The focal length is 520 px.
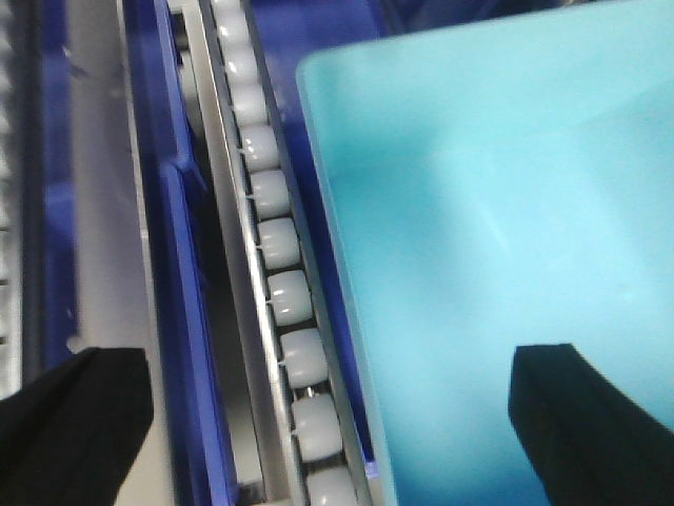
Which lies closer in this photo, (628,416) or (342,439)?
(628,416)

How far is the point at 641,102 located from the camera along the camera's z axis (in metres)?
0.33

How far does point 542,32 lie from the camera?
10.31 inches

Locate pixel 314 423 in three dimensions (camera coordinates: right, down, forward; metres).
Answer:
(-0.005, 0.099, 0.265)

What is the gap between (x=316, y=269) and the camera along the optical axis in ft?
0.96

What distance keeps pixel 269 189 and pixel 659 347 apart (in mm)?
241

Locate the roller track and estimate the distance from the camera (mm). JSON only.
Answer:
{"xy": [279, 242], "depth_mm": 299}

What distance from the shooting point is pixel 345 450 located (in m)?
0.26

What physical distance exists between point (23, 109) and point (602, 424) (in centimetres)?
35.7

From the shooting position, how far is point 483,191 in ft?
1.09

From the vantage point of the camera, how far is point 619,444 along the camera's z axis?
0.08m

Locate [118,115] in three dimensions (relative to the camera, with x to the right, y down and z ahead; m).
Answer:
(-0.128, -0.071, 0.325)

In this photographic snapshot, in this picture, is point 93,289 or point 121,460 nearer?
point 121,460

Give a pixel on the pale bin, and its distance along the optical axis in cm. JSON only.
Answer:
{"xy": [495, 211], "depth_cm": 32.6}

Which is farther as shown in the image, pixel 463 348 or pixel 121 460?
pixel 463 348

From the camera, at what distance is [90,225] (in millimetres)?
291

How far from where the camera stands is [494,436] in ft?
0.89

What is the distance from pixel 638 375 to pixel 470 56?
7.78 inches

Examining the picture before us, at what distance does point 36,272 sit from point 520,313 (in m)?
0.28
